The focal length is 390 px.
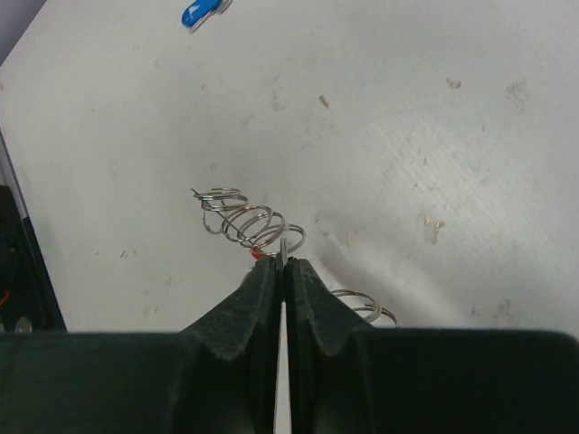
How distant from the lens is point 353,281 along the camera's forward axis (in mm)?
272

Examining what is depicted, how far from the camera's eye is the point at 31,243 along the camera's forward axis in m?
0.45

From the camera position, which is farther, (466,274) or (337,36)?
(337,36)

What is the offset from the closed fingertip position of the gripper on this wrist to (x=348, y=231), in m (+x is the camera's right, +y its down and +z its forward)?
(0.044, -0.007, 0.128)

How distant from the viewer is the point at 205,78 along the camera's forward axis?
14.02 inches

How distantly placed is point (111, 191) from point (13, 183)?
0.604 feet

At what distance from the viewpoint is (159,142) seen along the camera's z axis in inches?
14.73

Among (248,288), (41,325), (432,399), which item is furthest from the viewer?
(41,325)

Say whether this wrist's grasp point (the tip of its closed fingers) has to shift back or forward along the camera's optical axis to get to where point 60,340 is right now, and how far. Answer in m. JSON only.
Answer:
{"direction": "back", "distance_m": 0.116}

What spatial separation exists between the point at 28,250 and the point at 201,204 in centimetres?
25.0

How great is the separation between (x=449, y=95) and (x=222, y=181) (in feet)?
0.61

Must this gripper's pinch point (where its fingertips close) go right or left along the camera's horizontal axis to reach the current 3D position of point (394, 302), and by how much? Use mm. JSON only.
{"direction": "right", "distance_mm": 72}

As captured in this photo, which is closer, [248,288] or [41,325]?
[248,288]

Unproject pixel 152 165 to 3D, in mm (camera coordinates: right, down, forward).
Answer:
(-131, -49, 375)

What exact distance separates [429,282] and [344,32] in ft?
0.64

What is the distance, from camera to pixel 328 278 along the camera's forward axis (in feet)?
0.92

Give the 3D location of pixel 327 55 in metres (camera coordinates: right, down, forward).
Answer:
(0.030, -0.124, 0.301)

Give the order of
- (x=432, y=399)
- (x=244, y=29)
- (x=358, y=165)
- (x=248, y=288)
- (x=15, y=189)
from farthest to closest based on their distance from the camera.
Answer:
(x=15, y=189), (x=244, y=29), (x=358, y=165), (x=248, y=288), (x=432, y=399)

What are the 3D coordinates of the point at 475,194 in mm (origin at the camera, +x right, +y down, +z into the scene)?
(116, -14, 243)

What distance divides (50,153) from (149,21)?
19.3 centimetres

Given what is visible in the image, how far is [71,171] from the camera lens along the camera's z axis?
17.02 inches

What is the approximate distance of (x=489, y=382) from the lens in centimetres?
3.1

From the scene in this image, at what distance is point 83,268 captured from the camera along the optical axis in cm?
40.5

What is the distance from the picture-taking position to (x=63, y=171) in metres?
0.44

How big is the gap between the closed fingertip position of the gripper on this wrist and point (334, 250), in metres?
0.14

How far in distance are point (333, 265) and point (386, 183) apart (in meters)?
0.07

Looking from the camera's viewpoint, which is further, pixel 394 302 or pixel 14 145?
pixel 14 145
